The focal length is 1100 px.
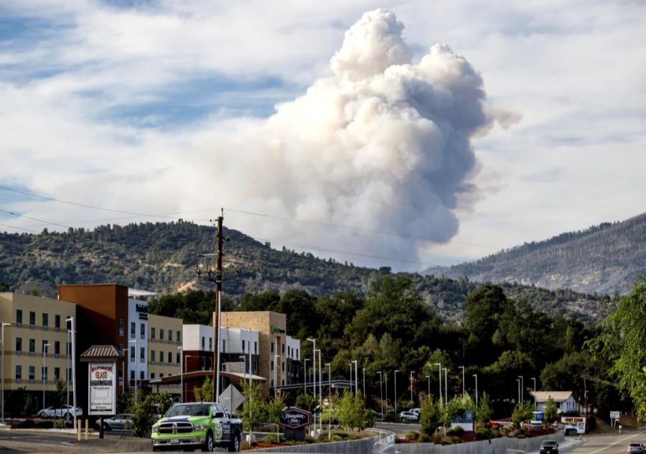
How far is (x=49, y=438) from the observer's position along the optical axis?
184ft

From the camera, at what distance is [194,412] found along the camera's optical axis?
4434 centimetres

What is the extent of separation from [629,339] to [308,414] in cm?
1939

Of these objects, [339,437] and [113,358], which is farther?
[339,437]

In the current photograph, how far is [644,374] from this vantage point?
58.1m

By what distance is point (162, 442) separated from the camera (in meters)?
43.0

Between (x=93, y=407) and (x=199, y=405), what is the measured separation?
32.0 feet

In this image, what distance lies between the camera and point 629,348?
6103 centimetres

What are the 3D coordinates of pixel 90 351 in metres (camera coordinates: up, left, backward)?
(-6.00, 11.22, -53.16)

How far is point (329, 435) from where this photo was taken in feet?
256

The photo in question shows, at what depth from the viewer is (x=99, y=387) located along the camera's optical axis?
5272cm

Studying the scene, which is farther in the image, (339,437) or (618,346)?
(339,437)

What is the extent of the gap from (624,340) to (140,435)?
27747 millimetres

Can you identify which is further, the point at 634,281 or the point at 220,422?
the point at 634,281

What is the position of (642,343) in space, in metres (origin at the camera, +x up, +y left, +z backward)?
(-6.55, -17.92, -61.97)

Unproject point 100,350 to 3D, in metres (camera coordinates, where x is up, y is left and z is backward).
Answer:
(-5.91, 10.70, -53.00)

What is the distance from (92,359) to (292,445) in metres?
12.1

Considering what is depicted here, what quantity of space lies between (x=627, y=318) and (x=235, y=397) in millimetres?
22469

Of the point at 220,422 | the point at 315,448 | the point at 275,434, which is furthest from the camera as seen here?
the point at 275,434

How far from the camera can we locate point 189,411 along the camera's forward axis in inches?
1753

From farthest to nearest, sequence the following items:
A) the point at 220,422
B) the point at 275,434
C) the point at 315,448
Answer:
the point at 275,434
the point at 315,448
the point at 220,422

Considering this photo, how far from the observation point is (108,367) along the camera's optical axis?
52875mm

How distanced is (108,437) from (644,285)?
3152cm
